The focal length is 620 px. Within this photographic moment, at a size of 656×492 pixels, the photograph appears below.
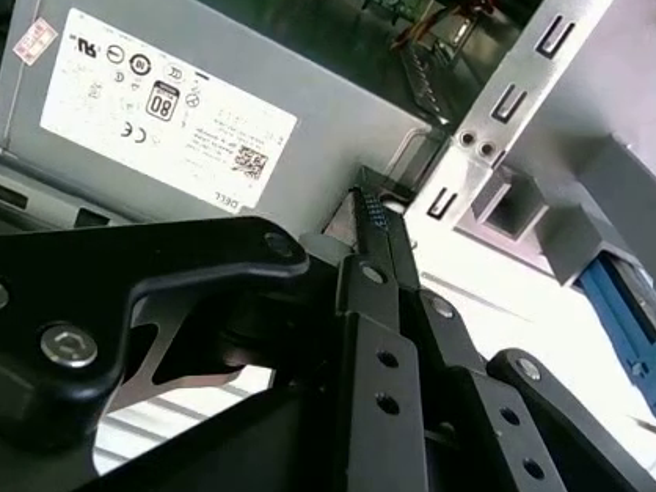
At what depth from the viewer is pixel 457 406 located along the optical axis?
0.316 feet

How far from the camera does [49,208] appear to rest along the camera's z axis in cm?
21.4

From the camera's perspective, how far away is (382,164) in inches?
8.32

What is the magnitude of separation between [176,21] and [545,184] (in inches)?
10.23

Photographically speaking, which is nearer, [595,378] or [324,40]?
[324,40]

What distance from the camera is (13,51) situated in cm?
19.6

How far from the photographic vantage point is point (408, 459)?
0.243 ft

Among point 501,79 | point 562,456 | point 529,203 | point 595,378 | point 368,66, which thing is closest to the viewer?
point 562,456

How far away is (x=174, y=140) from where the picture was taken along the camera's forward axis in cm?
21.0

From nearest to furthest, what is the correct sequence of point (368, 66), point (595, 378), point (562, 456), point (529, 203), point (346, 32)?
point (562, 456)
point (368, 66)
point (346, 32)
point (529, 203)
point (595, 378)

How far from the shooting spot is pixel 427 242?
212 millimetres

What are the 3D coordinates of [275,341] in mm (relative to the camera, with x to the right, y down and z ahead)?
(-9, 17, 110)

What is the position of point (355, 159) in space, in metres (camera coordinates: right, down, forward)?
(0.009, -0.029, 0.211)

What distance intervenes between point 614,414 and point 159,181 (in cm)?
41.2

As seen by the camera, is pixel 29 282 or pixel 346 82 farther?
pixel 346 82

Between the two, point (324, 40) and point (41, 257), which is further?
point (324, 40)

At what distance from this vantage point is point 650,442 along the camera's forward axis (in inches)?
19.33

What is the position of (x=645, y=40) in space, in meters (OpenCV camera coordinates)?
(0.169, -0.109, 0.334)

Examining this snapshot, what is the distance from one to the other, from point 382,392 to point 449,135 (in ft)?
0.43

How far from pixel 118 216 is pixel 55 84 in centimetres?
4.8

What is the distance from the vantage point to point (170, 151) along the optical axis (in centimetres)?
21.2

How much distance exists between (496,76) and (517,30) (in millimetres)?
14

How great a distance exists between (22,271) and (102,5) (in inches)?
5.33
